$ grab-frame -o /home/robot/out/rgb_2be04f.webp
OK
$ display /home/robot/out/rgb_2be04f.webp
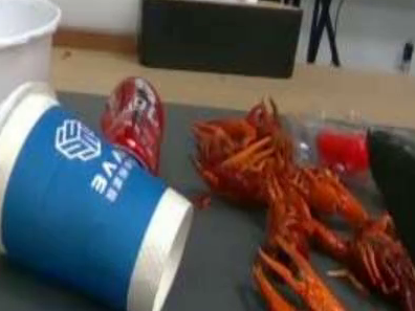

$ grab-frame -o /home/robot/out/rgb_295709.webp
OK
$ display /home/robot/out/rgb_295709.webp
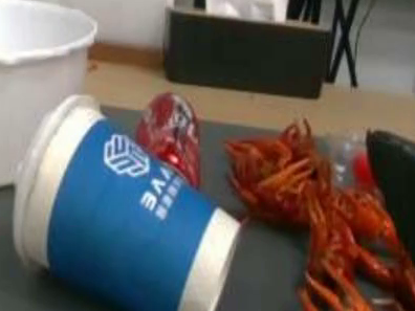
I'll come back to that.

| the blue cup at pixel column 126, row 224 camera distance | 27.5 centimeters |
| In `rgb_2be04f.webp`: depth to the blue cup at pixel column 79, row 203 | 27.4 centimeters |
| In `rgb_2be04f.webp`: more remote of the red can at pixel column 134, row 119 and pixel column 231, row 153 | pixel column 231, row 153 |
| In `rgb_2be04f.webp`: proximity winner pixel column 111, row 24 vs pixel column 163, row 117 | pixel column 163, row 117 |
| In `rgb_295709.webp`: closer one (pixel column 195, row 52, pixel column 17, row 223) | pixel column 17, row 223 |
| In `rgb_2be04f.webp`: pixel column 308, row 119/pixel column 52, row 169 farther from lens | pixel column 308, row 119 |
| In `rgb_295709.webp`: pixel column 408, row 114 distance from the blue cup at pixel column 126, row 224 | 60.3 centimeters |
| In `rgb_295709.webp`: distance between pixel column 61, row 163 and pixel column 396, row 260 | 25.7 centimeters |
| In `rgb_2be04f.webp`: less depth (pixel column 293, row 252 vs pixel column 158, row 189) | pixel column 158, row 189 |
